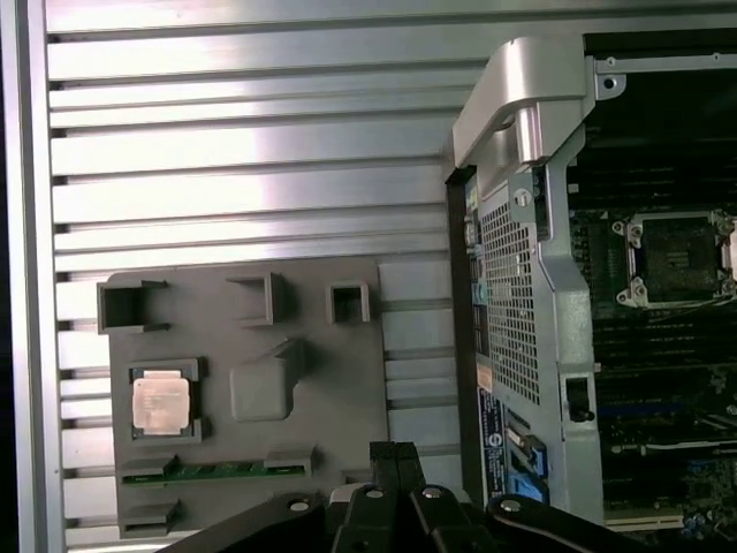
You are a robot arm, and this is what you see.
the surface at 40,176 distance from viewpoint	37.4 centimeters
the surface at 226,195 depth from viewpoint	37.6 centimeters
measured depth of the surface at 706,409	35.6 centimeters
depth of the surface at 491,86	23.2 centimeters
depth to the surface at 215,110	37.8 centimeters
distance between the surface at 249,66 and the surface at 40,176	19.5 centimeters
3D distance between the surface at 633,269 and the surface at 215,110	36.0 centimeters
